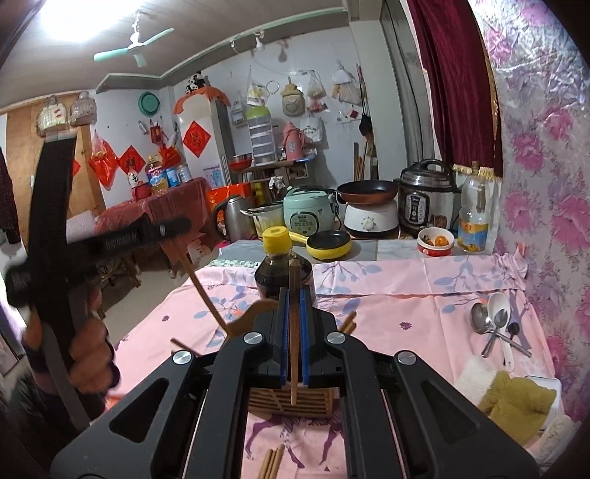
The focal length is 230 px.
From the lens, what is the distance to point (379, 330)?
0.398m

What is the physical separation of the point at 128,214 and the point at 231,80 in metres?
1.932

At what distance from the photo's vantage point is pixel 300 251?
2.605 feet

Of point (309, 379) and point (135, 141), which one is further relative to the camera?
point (135, 141)

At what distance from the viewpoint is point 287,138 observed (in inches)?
78.57

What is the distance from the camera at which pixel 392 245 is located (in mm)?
721

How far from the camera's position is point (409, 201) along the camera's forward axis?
0.772 metres

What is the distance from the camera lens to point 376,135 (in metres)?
1.939

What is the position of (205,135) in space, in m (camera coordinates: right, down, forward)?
(-1.000, -1.113, 2.209)

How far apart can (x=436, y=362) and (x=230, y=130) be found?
2794 millimetres

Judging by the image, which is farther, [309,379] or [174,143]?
[174,143]

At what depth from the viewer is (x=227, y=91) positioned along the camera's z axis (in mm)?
2259

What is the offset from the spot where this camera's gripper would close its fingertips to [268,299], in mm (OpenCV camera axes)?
(-33, 38, 131)

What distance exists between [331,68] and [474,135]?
6.464 feet

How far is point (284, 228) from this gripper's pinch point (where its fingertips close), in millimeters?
147

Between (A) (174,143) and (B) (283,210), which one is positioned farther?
(A) (174,143)

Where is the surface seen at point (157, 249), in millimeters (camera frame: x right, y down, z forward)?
(-1688, 165, 2409)

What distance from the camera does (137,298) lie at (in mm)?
1590

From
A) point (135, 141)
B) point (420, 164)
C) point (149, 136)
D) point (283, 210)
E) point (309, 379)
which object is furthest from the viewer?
point (149, 136)

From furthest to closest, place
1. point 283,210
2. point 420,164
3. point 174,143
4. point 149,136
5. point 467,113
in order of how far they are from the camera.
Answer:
point 174,143
point 149,136
point 283,210
point 420,164
point 467,113

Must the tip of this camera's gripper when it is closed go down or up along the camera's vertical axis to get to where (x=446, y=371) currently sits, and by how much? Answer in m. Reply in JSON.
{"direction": "down", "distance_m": 0.191}

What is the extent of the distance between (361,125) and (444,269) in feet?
6.489

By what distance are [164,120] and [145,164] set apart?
72.4 cm

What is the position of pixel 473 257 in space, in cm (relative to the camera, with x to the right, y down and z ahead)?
(49.2, 6.0, 48.4)

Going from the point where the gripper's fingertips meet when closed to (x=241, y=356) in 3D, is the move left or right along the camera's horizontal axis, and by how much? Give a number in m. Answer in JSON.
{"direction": "left", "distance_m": 0.019}

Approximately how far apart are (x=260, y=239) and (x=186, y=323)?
1.904 feet

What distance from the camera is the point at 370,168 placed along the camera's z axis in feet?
7.056
